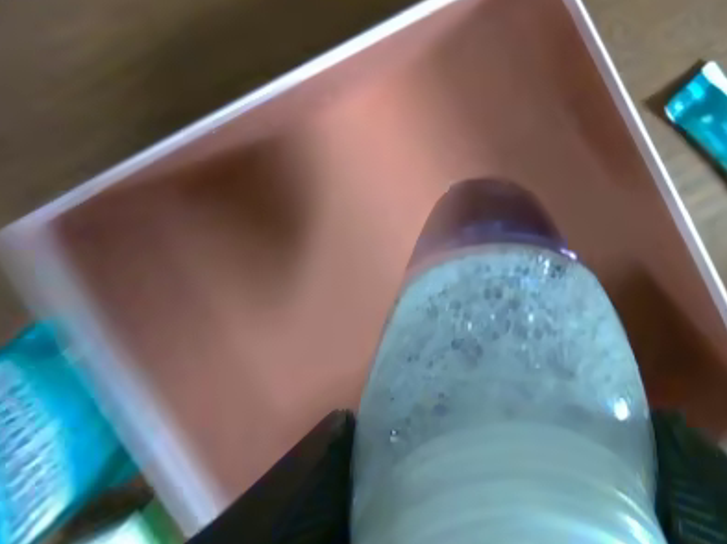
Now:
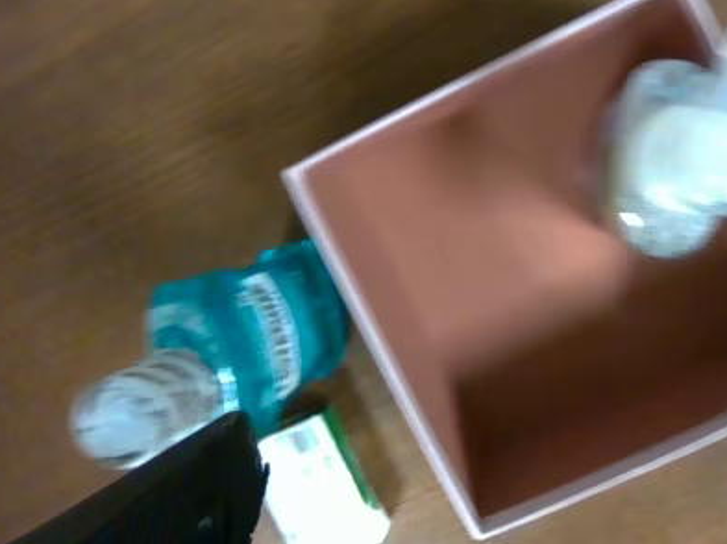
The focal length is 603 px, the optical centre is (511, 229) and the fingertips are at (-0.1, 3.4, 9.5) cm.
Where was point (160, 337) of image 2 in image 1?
out of view
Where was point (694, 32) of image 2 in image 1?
[570, 19]
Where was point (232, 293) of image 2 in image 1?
out of view
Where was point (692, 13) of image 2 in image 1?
out of view
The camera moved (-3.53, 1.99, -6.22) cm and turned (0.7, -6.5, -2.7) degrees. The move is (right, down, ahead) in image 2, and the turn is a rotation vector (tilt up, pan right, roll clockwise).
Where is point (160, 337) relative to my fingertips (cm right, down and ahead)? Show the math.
In image 1: out of view, so can't triangulate
Depth by eye ~ 23.0 cm
Right of the camera ~ -13.6 cm
Down from the camera ~ 4.2 cm
Offset = (right, down, depth) - fingertips = (-13.6, 4.2, 23.0) - (-0.1, 3.4, 9.5) = (-13.5, 0.8, 13.5) cm
Between the fingers? no
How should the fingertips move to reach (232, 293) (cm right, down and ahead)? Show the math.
In image 1: out of view, so can't triangulate
Depth by eye ~ 25.6 cm
Right of the camera = (x - centre x) * depth / focal length = (232 - 511) * 25.6 / 603 = -11.8 cm
Down from the camera = (y - centre y) * depth / focal length = (293 - 229) * 25.6 / 603 = 2.7 cm
Offset = (right, down, depth) - fingertips = (-11.8, 2.7, 25.6) - (-0.1, 3.4, 9.5) = (-11.7, -0.7, 16.1) cm
Between the fingers? no
